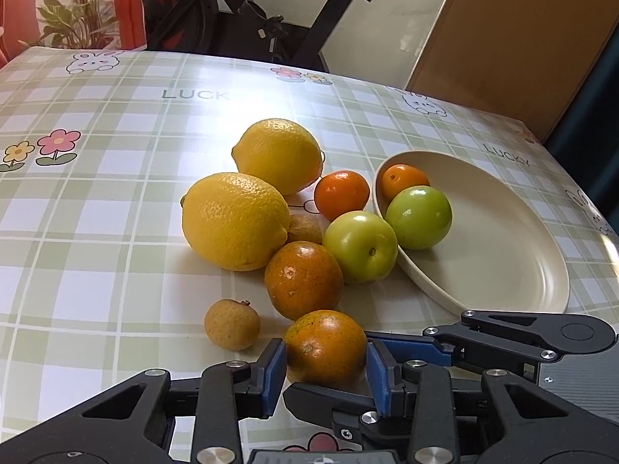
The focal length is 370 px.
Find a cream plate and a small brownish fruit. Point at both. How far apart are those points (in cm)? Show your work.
Cream plate: at (498, 257), depth: about 30.3 cm
Small brownish fruit: at (231, 322), depth: about 17.7 cm
Offset in the image plane: about 20.3 cm
Depth offset = 30.3 - 17.7 = 12.6 cm
Total distance = sqrt(offset in the image plane^2 + depth offset^2) = sqrt(20.3^2 + 12.6^2) = 23.9 cm
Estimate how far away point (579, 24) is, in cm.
46.7
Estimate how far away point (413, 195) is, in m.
0.252
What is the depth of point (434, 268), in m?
0.270
